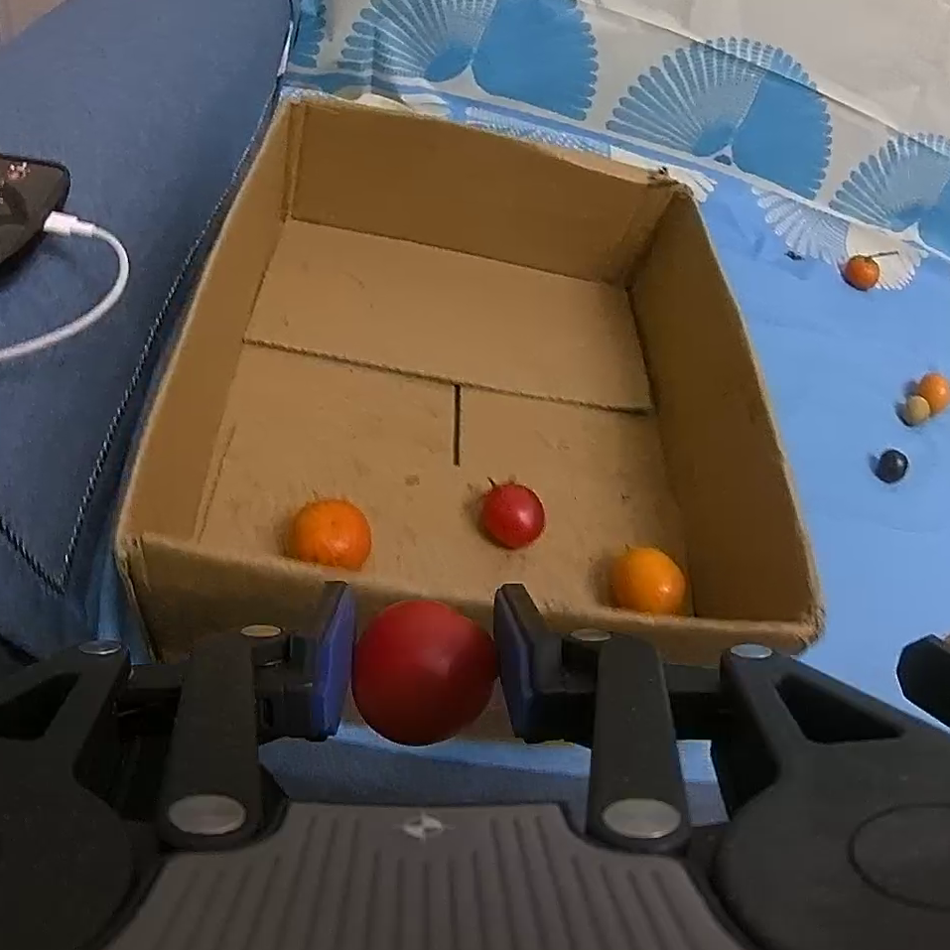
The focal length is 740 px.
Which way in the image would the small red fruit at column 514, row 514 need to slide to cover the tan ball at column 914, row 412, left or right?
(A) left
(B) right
(B) right
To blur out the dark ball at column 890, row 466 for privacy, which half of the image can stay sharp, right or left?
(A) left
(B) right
(A) left
